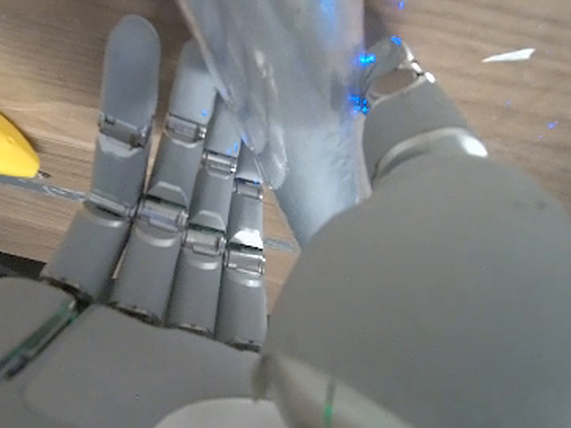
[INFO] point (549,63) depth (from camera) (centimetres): 12.1
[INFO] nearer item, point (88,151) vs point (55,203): point (88,151)
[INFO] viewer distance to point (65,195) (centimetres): 23.0
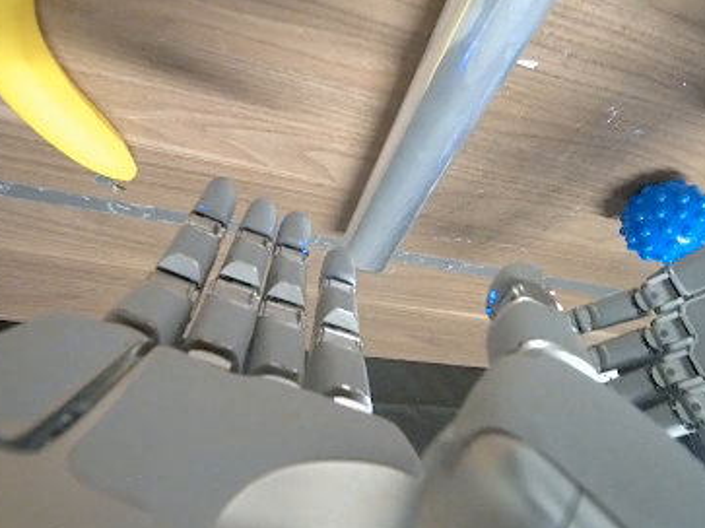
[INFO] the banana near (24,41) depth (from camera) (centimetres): 19.7
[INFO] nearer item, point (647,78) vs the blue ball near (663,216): point (647,78)
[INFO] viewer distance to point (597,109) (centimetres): 29.7
